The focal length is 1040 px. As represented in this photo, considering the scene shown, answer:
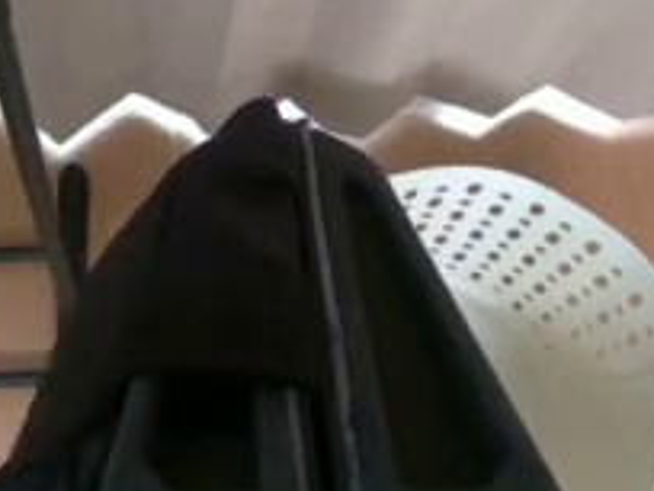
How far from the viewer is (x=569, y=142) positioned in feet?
4.800

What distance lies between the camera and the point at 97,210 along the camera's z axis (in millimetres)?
1290

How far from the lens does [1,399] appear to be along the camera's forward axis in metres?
1.210

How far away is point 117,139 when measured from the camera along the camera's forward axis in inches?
52.34

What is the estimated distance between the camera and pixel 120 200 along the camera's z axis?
1.298 m

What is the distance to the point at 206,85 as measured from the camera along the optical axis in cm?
122.6

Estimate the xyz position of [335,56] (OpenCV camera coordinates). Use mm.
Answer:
(6, -219, 1194)

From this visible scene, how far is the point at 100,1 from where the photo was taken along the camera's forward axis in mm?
1087

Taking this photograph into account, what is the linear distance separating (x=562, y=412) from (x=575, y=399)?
25 millimetres

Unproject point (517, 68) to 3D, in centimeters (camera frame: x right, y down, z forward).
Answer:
(22.8, -21.6, 128.4)

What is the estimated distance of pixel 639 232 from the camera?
143.9 cm

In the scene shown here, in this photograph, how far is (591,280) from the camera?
116.2cm

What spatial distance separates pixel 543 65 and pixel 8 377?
0.756 metres

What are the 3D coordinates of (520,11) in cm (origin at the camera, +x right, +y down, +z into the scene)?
(20.6, -25.5, 113.9)
